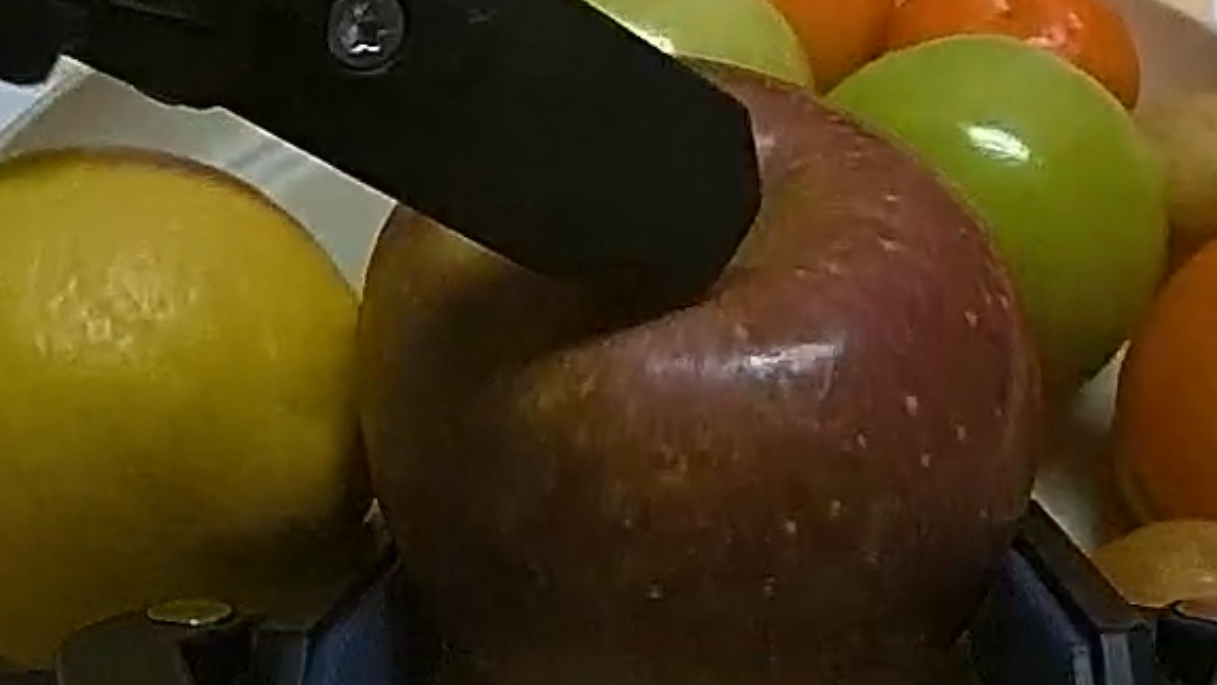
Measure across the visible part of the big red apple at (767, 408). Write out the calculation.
True size ≈ 5.2 cm
Edge pixels: (405, 570), (1013, 300)
Size in the image = sqrt((1013 - 405)^2 + (570 - 300)^2) = 665 px
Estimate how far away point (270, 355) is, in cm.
14.2
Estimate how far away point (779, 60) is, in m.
0.188
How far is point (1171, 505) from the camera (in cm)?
16.5
